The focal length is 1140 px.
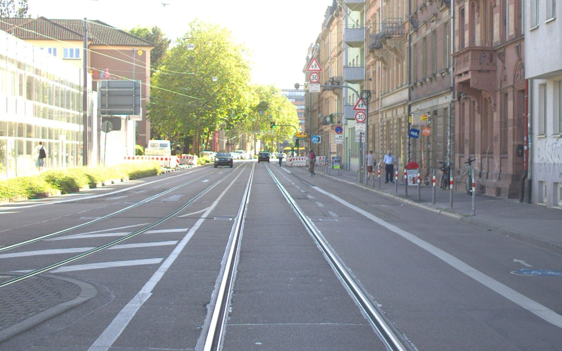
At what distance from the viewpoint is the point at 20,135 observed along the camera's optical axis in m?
55.2

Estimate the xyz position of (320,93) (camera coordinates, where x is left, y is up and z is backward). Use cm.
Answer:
(-201, 418, -5828)

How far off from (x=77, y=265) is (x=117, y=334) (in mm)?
5547

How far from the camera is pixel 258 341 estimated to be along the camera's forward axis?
9008 mm

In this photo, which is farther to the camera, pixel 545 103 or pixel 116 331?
pixel 545 103

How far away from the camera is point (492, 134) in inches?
1568

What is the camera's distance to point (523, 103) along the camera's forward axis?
3480 centimetres

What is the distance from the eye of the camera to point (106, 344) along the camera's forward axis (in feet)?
28.6

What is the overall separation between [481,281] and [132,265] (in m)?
4.41

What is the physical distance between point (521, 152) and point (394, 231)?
14.4 metres

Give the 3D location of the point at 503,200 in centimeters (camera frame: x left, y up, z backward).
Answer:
(-638, -72, -3267)

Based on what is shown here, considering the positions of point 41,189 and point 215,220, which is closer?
point 215,220

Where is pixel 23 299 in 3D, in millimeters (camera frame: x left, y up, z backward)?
(2495, -1202, -11100)

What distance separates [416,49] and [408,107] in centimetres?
428

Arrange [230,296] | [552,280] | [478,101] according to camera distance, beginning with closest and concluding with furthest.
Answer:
[230,296] → [552,280] → [478,101]

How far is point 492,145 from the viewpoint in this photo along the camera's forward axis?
3978 cm

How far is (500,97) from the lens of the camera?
38528mm

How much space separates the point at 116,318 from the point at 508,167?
92.9ft

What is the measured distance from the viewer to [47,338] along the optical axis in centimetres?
901

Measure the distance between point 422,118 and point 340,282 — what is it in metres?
42.3

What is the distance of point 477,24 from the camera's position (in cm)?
4233

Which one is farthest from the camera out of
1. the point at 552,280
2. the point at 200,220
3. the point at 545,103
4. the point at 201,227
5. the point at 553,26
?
the point at 545,103
